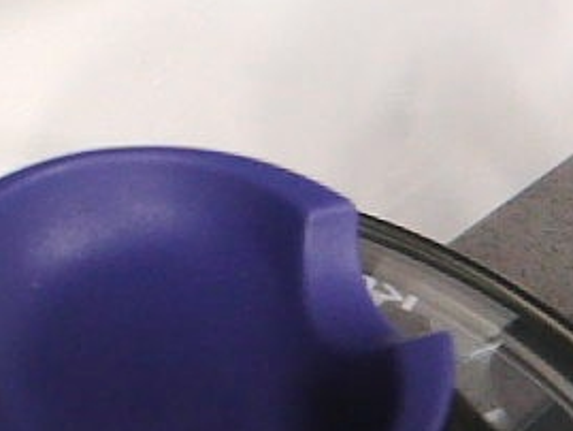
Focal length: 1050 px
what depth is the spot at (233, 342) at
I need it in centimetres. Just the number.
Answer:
11
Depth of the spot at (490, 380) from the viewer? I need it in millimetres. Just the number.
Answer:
184
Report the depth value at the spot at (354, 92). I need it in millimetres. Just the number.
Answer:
474
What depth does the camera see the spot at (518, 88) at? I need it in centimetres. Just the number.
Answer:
59
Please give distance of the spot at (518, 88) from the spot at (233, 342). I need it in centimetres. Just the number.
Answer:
50
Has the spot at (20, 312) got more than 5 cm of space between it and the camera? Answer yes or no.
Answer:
yes
